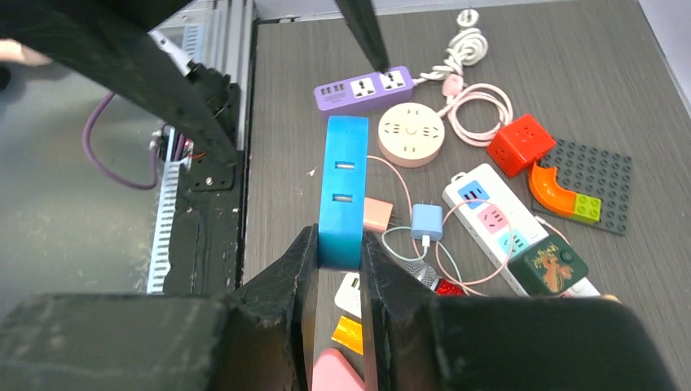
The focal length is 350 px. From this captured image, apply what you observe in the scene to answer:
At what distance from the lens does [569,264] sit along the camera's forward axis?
0.396m

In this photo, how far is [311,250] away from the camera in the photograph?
11.6 centimetres

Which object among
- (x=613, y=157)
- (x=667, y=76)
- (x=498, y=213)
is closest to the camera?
(x=498, y=213)

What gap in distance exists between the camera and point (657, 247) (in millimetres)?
485

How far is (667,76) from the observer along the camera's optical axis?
585mm

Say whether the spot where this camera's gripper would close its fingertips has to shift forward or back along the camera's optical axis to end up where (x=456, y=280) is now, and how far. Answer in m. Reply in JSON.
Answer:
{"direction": "forward", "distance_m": 0.308}

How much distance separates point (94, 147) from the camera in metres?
0.591

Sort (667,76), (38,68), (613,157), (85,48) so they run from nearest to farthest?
1. (85,48)
2. (613,157)
3. (667,76)
4. (38,68)

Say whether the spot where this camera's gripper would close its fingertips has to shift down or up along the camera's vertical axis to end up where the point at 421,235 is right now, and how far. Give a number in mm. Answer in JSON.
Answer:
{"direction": "down", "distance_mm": 37}

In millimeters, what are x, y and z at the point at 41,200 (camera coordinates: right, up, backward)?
(-489, -7, -558)

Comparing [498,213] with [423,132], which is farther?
[423,132]

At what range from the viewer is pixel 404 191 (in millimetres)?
535

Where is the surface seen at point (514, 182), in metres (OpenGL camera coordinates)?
(0.252, 0.021, -0.530)

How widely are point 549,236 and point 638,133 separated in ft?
0.980

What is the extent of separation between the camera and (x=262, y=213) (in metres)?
0.534

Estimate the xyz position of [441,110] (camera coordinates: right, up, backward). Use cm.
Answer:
(15.0, 13.8, -56.1)

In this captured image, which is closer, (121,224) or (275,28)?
(121,224)

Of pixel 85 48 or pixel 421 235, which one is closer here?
pixel 85 48

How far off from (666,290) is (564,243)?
0.196 meters

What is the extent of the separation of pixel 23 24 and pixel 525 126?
527 millimetres

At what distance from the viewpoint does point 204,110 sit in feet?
0.567

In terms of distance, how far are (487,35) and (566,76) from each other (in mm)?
153

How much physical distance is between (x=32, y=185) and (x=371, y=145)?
558 mm

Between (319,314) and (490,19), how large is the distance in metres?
0.602

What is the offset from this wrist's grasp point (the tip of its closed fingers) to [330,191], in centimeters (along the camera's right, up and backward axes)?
(-0.3, 1.9, 1.7)

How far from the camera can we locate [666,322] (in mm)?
450

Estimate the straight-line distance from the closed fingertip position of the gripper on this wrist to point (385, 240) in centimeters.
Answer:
32.1
